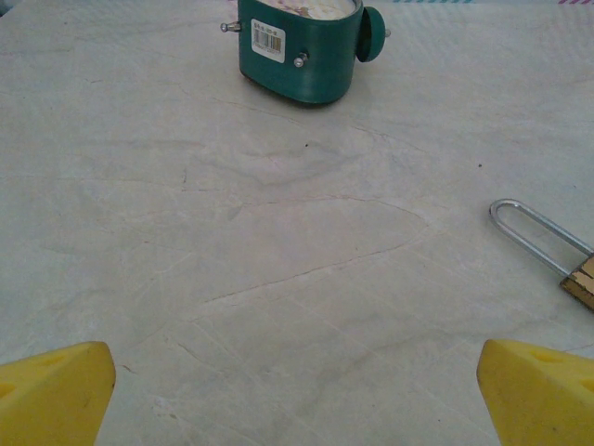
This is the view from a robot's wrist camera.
### In the camera image, which way should you move to go from the green clock toward the brass padlock, right or left?
right

### Setting something down next to the brass padlock but not between the brass padlock and the green clock, which side of the brass padlock should it go, right or left?
right

### After applying np.flipud to the image, which would appear higher, the green clock or the brass padlock?
the brass padlock

